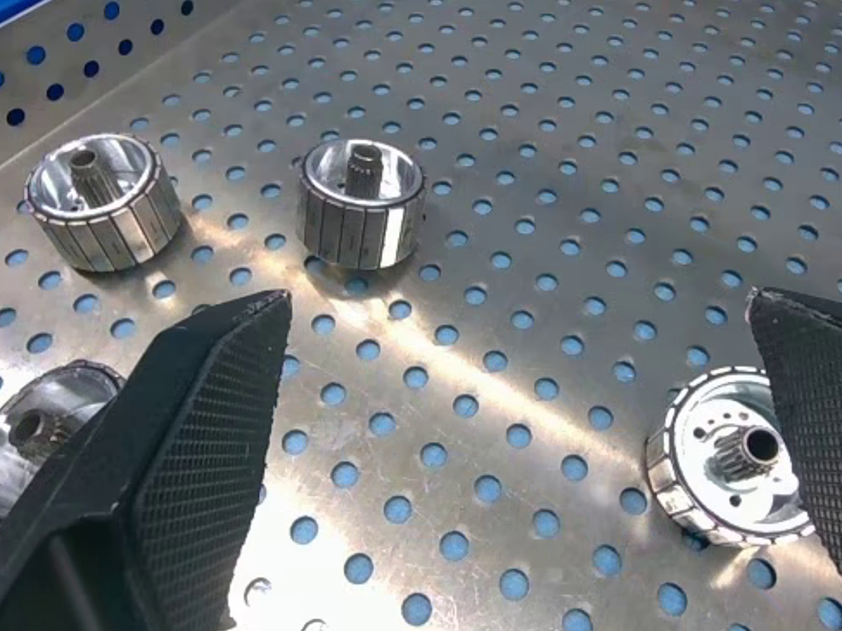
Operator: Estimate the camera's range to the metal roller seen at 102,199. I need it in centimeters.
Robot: 19.3 centimeters
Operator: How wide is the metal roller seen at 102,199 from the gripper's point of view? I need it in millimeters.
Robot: 36 millimeters
